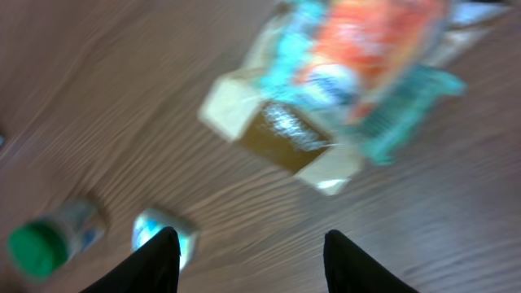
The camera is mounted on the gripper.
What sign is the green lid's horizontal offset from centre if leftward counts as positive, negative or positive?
Positive.
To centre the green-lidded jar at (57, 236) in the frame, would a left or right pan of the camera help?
Left.
